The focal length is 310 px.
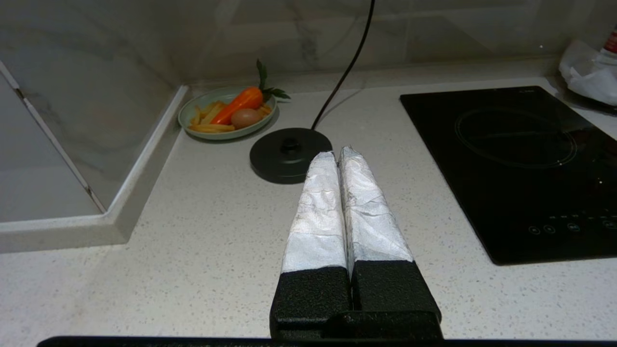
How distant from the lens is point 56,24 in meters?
0.329

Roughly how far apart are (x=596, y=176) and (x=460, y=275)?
0.284 meters

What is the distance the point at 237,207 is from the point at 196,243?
0.243 ft

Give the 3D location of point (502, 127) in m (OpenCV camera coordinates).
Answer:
(0.336, -0.088, 0.545)

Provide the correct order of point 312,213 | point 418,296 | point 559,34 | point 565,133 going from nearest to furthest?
point 418,296 → point 312,213 → point 565,133 → point 559,34

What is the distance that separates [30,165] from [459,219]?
19.85 inches

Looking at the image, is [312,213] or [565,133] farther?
[565,133]

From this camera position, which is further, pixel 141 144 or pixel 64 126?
pixel 141 144

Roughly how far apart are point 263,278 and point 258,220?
0.292 ft

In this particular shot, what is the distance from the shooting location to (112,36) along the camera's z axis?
428mm

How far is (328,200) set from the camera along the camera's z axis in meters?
0.104

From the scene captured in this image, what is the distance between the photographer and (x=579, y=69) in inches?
24.94

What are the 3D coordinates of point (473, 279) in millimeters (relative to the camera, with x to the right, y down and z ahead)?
(177, 111, 338)

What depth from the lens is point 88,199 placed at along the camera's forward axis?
367 millimetres

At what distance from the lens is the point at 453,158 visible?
488mm

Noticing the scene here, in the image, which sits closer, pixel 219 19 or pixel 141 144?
pixel 141 144

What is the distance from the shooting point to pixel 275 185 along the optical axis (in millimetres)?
470

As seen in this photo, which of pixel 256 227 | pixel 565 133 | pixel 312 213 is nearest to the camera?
pixel 312 213

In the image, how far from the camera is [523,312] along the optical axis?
1.008 feet

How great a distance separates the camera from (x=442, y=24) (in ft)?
2.115

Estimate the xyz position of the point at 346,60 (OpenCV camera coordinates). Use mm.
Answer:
(78, -257, 678)

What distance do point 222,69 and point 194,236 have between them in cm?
41.1

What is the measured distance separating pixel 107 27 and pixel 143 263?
1.053 ft
